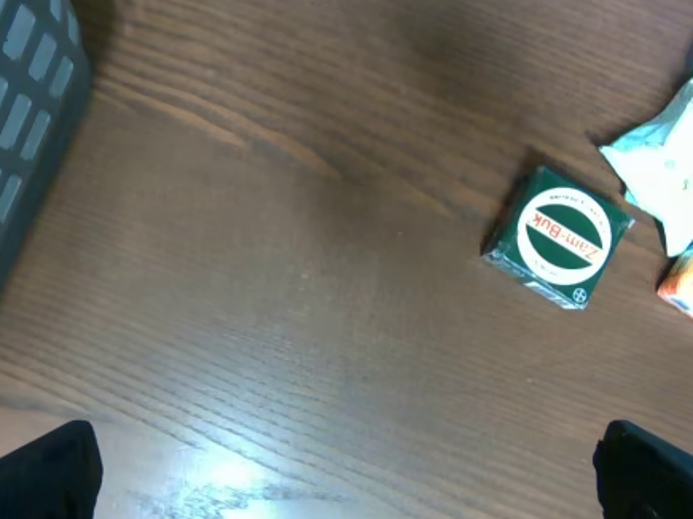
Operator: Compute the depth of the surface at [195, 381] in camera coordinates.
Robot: Somewhere near 30 cm.
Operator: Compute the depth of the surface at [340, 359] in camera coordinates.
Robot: Somewhere near 31 cm.
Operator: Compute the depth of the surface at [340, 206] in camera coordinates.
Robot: Somewhere near 32 cm.
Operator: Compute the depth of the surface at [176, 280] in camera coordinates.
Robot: Somewhere near 31 cm.
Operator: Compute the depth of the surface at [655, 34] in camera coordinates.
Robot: Somewhere near 34 cm.
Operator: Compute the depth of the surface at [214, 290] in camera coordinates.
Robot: Somewhere near 31 cm.
